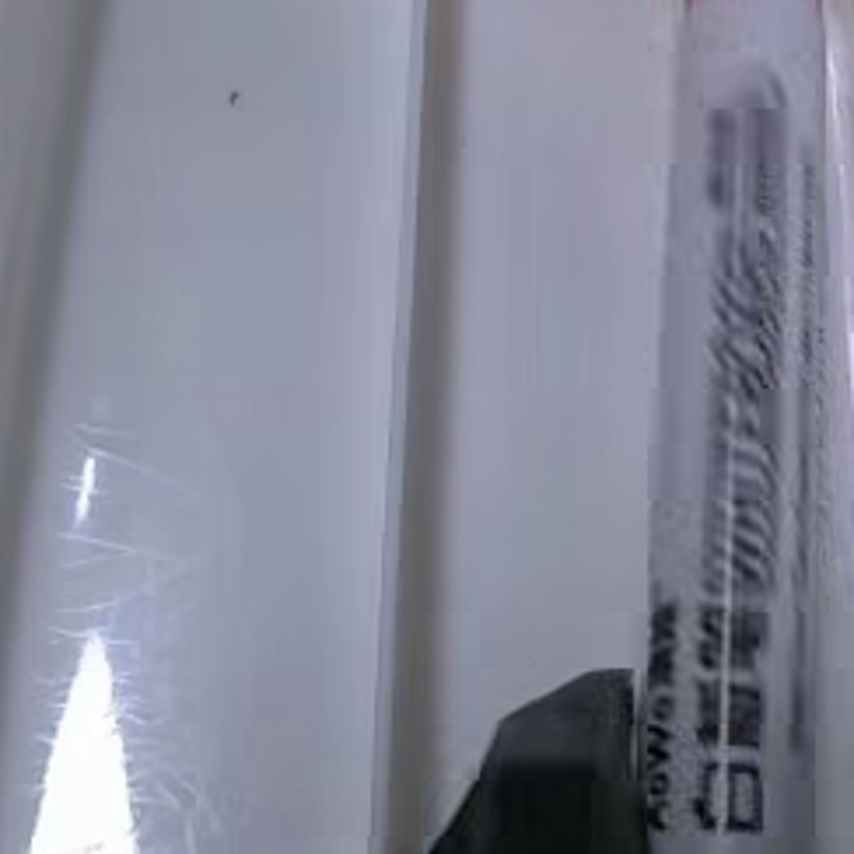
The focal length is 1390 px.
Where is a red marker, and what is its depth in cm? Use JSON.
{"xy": [736, 435], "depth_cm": 10.5}
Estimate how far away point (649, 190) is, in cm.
13.7
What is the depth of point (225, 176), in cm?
13.0
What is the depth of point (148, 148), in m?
0.130
